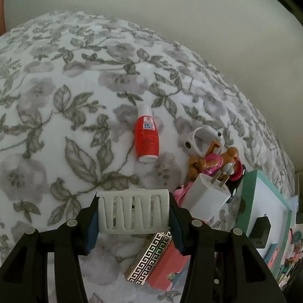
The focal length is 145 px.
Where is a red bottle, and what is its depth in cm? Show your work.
Position in the image: (147, 138)
Opposite edges: (134, 133), (158, 132)
Size in pixels = sqrt((158 - 134)^2 + (133 - 132)^2) = 24 px
True size: about 2.7 cm
Distance from the camera = focal length * true size / size in pixels = 145 * 2.7 / 24 = 16.3 cm
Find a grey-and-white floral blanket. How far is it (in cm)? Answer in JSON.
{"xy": [39, 129], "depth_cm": 14.7}
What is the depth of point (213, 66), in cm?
29.8
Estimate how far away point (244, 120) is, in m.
0.251
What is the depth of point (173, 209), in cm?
9.3
